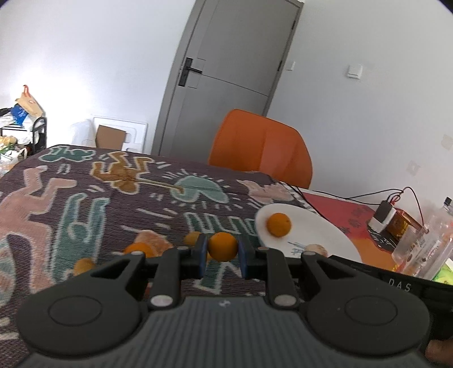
The z-distance from the camera to the small orange at (279, 222) is 13.4 in.
The small orange at (279, 222) is roughly 1.6 in across.
From the lens, the white plate at (309, 229) is about 15.1 in away.
